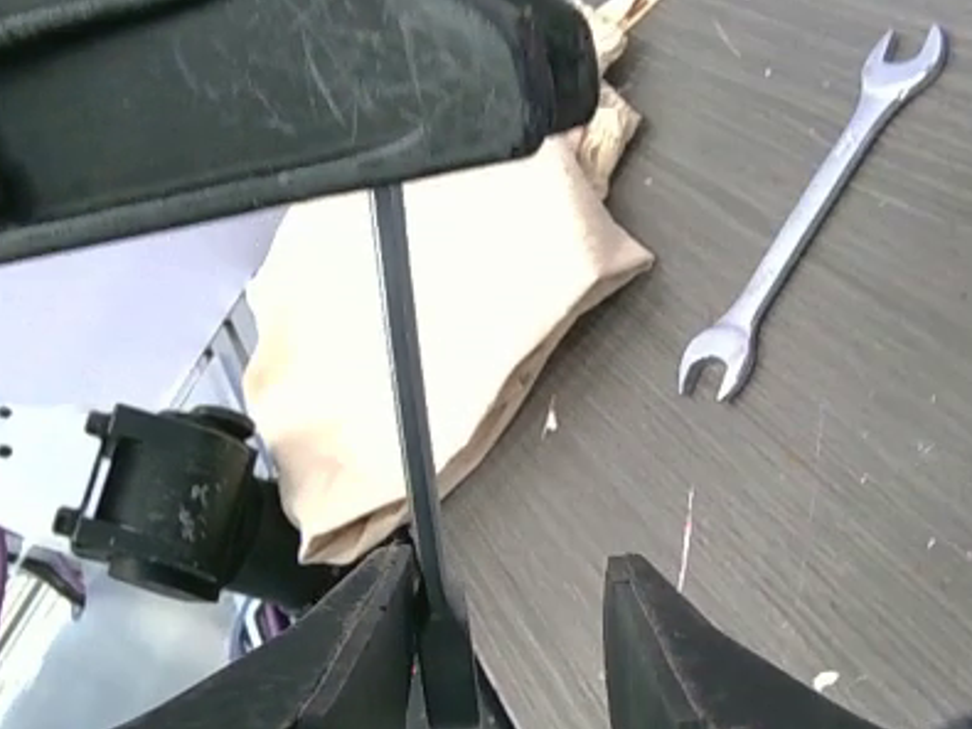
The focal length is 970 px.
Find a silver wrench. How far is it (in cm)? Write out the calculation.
Pixel: (727, 343)
Edge pixels: (719, 360), (906, 59)
Apparent span = √((906 − 719)² + (360 − 59)²) = 354 px
Physical span ≈ 13.9 cm
Depth = focal length × physical span / apparent span = 970 × 13.9 / 354 = 38.1 cm
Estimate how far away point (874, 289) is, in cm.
36.1
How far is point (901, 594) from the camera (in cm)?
31.4
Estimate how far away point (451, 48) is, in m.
0.099
